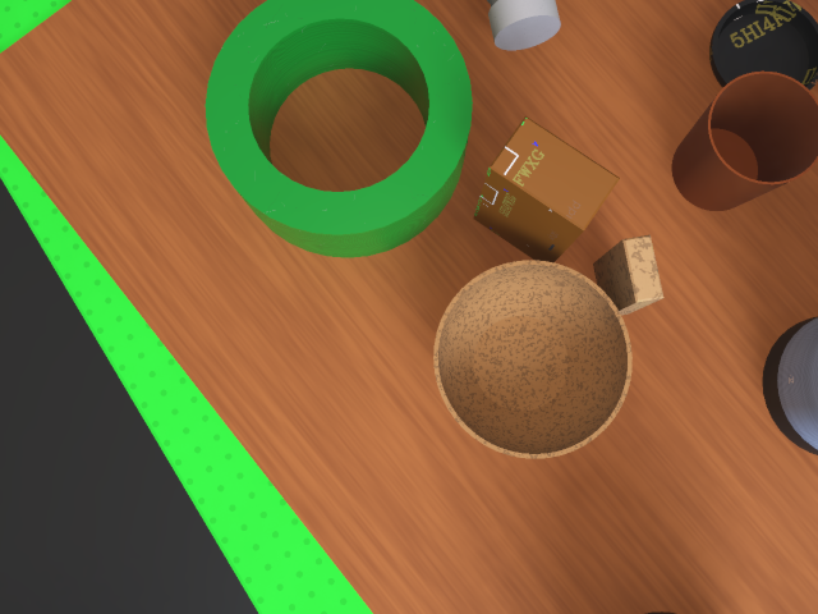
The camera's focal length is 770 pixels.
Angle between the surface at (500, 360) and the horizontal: 0 degrees
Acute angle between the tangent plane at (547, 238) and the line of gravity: 0 degrees
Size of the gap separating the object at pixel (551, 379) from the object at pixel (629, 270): 0.4 cm
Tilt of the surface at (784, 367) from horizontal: 90 degrees
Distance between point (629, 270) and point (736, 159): 10.5 cm
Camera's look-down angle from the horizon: 82 degrees
